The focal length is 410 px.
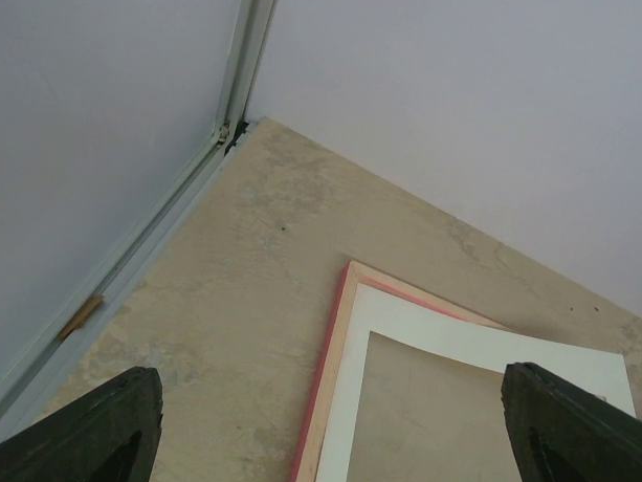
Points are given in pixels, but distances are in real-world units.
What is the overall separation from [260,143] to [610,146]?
40.2cm

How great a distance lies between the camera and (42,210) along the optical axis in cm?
27.5

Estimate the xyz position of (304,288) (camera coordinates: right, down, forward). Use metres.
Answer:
(-0.017, 0.049, 0.423)

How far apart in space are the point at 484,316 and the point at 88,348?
41.8 centimetres

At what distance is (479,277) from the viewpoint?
0.526 m

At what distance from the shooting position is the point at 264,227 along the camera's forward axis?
0.449 meters

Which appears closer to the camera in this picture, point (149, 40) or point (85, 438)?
point (85, 438)

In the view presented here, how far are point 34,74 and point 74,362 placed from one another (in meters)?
0.215

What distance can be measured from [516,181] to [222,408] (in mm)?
425

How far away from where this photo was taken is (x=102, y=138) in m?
0.302

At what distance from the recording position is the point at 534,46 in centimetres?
39.4

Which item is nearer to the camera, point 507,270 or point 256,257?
point 256,257

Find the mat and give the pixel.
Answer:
[461,330]

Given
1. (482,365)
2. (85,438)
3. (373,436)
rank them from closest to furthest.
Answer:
(85,438)
(373,436)
(482,365)

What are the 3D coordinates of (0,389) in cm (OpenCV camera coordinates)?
(-25.5, 11.8, 32.5)

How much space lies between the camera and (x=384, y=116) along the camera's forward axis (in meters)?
0.499

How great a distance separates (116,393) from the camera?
78mm

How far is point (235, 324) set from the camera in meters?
0.376
